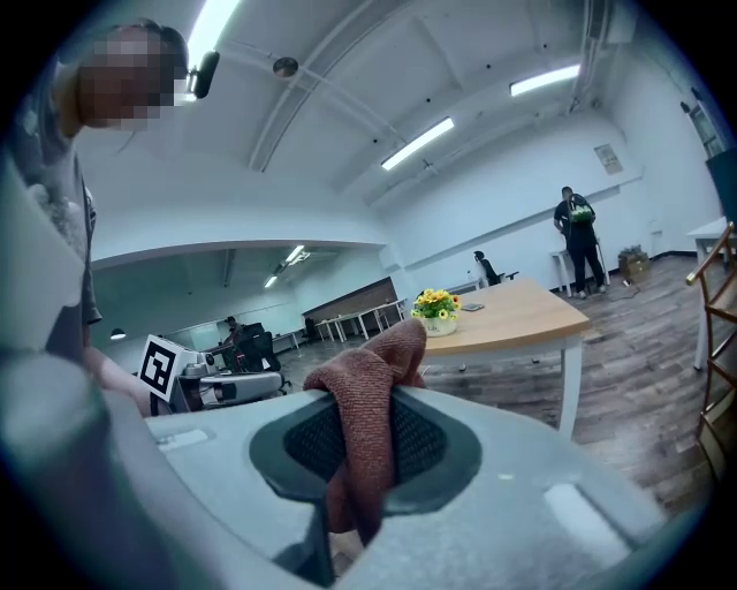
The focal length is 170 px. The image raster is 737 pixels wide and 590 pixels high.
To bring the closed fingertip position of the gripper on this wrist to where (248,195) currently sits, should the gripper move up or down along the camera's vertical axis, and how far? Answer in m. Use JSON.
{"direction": "up", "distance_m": 1.469}

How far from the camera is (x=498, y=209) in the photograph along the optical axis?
2614 millimetres

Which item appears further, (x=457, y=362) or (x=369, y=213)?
(x=369, y=213)

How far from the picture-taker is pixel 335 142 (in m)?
2.194

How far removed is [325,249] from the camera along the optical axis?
5.265 meters

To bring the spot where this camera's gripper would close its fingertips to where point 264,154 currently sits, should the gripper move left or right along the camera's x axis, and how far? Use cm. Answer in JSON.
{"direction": "left", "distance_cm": 153.1}

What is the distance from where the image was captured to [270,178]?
2214 millimetres

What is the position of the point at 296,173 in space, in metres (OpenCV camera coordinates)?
(-1.304, -2.169, 2.558)

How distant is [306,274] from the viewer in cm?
627.4

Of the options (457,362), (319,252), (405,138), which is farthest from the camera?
(319,252)

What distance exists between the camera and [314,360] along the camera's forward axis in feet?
12.912

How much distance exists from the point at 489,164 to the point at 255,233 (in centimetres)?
414.3

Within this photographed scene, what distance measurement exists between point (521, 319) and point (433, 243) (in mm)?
3476

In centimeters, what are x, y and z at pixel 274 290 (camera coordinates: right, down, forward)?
(-354.3, -20.1, 595.4)

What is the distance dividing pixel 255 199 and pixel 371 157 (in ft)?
6.689

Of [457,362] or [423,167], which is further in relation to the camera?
[423,167]

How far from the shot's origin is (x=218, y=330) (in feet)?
15.487

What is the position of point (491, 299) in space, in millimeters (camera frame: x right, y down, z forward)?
(712, 15, 909)

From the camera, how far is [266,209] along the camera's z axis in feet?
6.961

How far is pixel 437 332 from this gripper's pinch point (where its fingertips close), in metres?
0.581

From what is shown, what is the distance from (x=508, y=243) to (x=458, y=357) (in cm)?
341.8

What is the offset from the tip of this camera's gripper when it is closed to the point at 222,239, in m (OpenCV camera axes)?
(-1.754, -0.737, 1.545)

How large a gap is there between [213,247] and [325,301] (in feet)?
14.988

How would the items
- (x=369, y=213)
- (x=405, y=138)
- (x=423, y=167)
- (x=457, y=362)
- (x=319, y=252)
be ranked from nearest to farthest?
(x=457, y=362), (x=405, y=138), (x=423, y=167), (x=369, y=213), (x=319, y=252)

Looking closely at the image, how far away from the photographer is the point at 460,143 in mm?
2332

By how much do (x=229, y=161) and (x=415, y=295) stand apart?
14.445 feet

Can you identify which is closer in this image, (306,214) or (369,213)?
(306,214)
